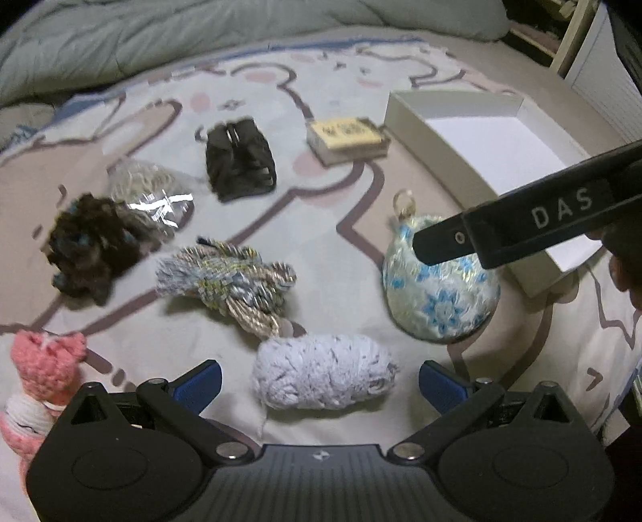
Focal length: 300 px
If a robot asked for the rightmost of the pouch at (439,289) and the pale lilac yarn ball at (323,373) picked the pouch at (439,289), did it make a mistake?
No.
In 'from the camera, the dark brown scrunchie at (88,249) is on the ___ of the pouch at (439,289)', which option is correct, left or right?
Left.
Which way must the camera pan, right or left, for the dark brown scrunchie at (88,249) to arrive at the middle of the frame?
Left.
